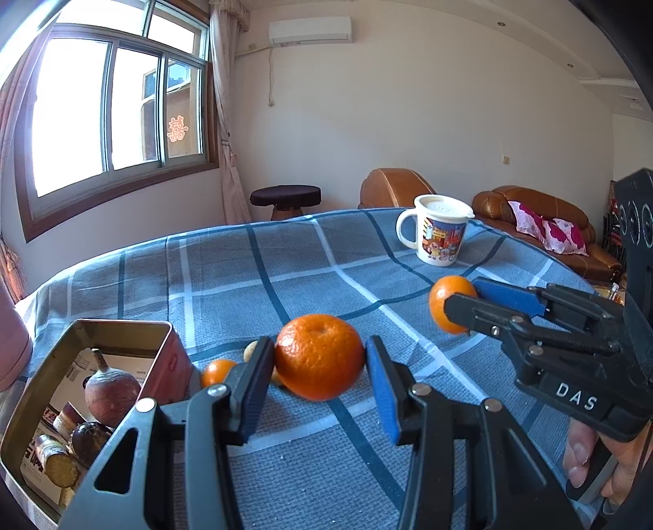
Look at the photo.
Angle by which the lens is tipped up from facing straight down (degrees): 63°
